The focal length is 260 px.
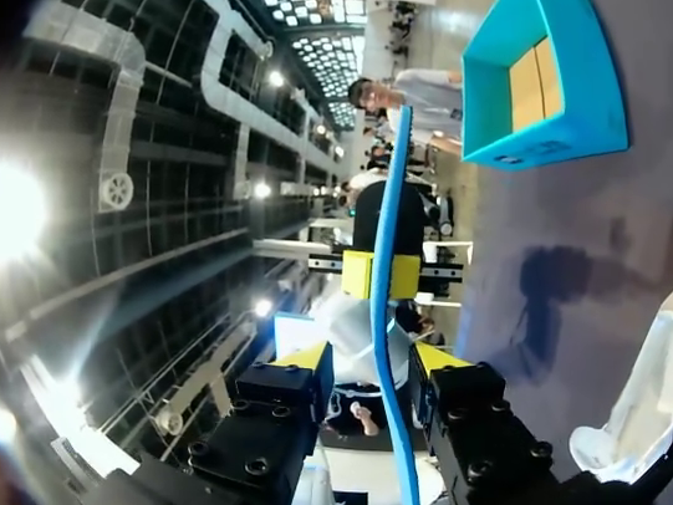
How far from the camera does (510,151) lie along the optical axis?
355 millimetres

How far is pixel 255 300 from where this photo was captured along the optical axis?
21.133ft

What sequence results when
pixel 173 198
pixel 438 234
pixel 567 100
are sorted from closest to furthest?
1. pixel 567 100
2. pixel 438 234
3. pixel 173 198

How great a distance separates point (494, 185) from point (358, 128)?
20.026ft

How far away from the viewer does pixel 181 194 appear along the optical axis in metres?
4.24

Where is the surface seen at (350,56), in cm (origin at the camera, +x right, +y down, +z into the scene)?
(17.3, -511.7, 547.3)

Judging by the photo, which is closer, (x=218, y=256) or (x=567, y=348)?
(x=567, y=348)

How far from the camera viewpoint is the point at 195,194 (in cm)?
461.7

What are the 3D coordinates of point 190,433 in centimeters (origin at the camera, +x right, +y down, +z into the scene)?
(-301.5, 351.4, 364.8)

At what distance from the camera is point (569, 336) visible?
0.28 meters

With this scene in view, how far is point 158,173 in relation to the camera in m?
3.62

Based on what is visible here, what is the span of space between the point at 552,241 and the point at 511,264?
16.4 centimetres

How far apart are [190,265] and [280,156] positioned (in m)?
3.83

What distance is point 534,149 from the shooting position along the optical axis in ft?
1.02

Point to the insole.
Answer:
(382, 324)

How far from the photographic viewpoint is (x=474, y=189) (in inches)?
98.37

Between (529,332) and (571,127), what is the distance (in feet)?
1.32

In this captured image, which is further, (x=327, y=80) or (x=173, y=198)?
(x=327, y=80)
